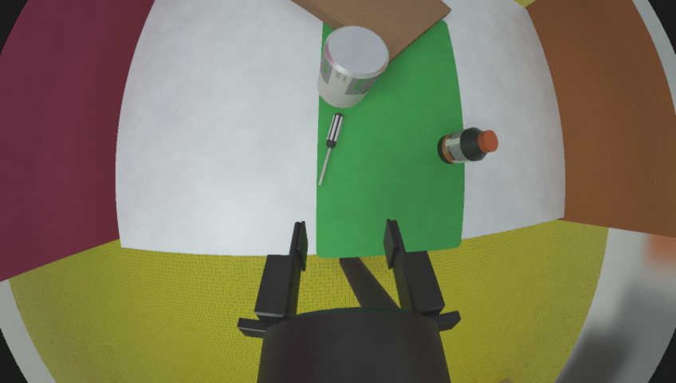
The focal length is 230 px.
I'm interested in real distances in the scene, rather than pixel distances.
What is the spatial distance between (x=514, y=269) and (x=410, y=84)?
1.588 metres

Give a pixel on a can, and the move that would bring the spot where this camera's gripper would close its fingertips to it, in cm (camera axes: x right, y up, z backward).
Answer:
[351, 65], offset (0.8, 15.8, -6.3)

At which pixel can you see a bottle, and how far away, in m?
(466, 145), 0.276 m

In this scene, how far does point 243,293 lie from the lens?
0.925 metres

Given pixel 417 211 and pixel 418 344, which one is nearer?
pixel 418 344

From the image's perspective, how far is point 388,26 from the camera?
11.80 inches

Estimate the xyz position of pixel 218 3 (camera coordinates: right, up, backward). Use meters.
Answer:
(-0.223, 0.351, -0.279)

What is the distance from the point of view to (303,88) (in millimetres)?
313

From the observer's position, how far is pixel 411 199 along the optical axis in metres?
0.345

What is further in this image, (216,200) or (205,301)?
(205,301)

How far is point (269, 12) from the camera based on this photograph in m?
0.296

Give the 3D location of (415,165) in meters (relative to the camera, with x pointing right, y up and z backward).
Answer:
(0.123, 0.041, -0.344)

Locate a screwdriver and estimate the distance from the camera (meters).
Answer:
[332, 139], 0.308 meters

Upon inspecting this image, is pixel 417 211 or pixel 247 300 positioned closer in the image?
pixel 417 211

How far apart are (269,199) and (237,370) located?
1278 millimetres

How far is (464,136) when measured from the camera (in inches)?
10.99

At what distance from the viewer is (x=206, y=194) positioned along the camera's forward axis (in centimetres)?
29.6

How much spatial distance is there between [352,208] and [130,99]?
17.49 inches

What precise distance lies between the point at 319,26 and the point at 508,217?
1.715ft

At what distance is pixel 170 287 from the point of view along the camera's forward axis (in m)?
0.860
